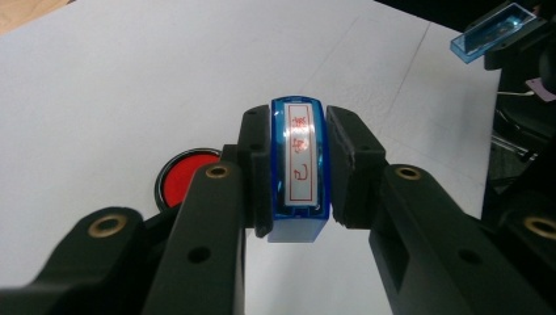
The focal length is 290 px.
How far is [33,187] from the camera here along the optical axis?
0.214 meters

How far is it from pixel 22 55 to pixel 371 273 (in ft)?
1.260

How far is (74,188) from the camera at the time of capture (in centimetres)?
21.7

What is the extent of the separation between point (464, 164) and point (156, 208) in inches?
11.10

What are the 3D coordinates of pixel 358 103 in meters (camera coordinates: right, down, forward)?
(0.086, -0.058, 0.303)

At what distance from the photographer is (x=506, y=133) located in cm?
67.8

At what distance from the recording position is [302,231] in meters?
0.109

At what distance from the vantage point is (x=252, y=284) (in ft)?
0.639

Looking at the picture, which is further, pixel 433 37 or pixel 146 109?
pixel 433 37

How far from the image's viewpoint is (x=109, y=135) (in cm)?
24.6

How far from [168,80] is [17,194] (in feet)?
0.511

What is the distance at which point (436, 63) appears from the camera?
358 mm

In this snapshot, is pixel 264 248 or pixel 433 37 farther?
pixel 433 37

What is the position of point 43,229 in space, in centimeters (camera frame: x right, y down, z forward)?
(-16.5, 5.0, 19.8)

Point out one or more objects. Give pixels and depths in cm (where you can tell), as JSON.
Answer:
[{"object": "blue stamp", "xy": [298, 163], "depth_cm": 9.5}, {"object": "cap", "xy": [496, 30]}]

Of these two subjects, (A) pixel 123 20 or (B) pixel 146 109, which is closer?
(B) pixel 146 109

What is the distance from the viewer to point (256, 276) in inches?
7.79

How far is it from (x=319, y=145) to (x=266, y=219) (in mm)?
30
